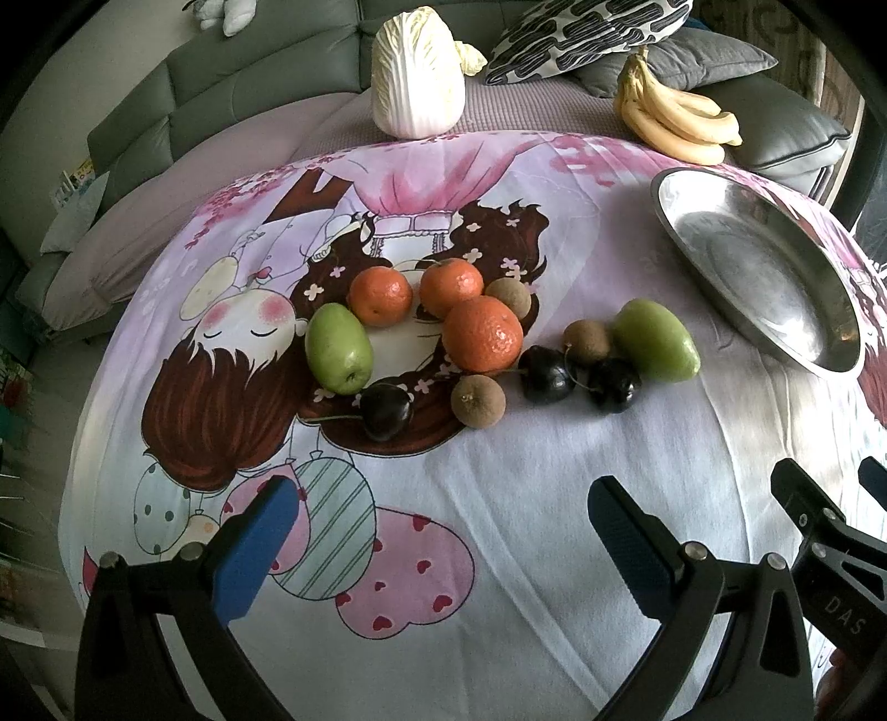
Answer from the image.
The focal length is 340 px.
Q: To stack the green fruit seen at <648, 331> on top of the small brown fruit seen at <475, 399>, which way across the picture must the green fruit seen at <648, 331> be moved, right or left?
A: Left.
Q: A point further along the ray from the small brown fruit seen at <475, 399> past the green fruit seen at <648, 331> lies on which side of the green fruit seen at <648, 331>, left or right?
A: Right.
